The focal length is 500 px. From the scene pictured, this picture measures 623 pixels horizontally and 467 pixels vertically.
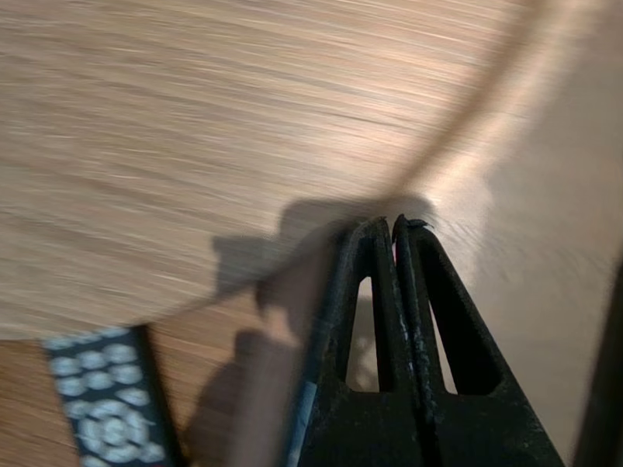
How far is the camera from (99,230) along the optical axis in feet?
0.573

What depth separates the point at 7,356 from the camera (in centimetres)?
27.3

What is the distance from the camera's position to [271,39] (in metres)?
0.168

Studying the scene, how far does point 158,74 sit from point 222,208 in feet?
0.168

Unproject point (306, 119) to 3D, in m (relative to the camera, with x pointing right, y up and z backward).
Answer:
(-0.002, 0.038, -0.167)

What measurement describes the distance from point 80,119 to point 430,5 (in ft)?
0.409

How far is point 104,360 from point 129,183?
11.5 cm

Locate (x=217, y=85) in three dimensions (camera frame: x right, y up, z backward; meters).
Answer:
(-0.032, 0.050, -0.171)

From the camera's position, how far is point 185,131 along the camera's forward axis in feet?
0.567

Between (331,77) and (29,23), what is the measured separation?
0.356 ft

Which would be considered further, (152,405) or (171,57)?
(152,405)

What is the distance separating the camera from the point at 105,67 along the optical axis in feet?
0.578

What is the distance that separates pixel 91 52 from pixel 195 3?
4.0cm

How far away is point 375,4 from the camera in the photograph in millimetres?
163

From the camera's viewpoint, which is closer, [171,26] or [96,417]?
[171,26]

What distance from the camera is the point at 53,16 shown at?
0.583 feet

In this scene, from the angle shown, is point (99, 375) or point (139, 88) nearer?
point (139, 88)

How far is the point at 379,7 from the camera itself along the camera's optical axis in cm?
16.3

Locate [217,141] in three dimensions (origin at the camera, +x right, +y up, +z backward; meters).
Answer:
(-0.032, 0.031, -0.171)

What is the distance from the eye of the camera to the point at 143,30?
0.174 metres

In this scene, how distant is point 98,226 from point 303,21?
0.322 ft
